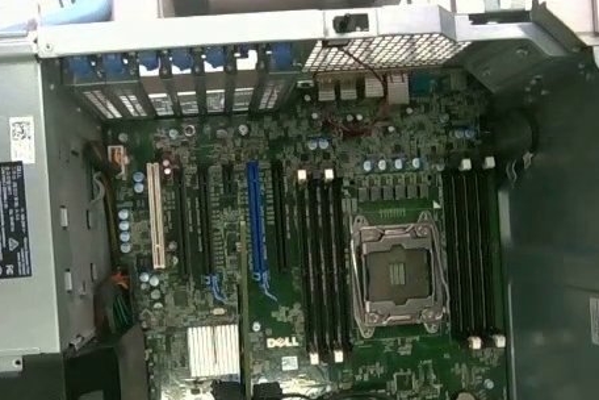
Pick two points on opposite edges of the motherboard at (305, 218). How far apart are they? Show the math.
Real size ≈ 25.3 cm
Opposite edges: (294, 96), (323, 393)
Apparent size = sqrt((323 - 294)^2 + (393 - 96)^2) = 298 px
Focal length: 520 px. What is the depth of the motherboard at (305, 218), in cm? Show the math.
Depth = focal length * real size / apparent size = 520 * 25.3 / 298 = 44.1 cm
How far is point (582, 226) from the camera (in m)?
0.335
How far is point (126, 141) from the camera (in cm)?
43.3
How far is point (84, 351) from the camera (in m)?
0.305
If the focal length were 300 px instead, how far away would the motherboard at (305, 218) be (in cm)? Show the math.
Depth = focal length * real size / apparent size = 300 * 25.3 / 298 = 25.5 cm
